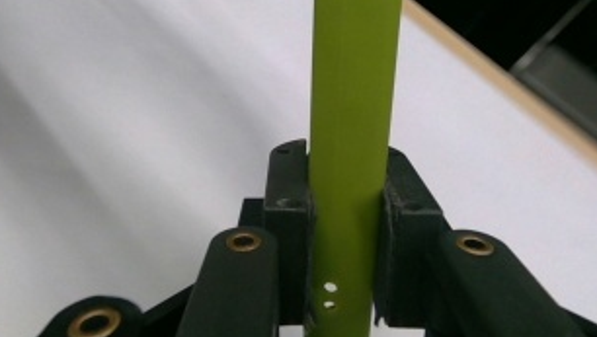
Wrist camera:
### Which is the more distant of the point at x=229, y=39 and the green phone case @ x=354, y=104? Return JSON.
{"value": "point at x=229, y=39"}

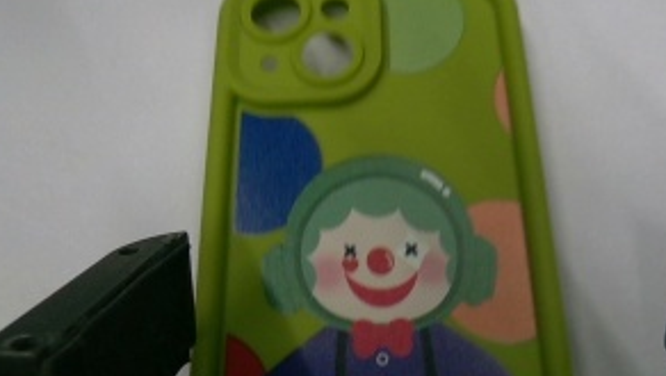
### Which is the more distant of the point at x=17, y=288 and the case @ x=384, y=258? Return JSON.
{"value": "point at x=17, y=288"}

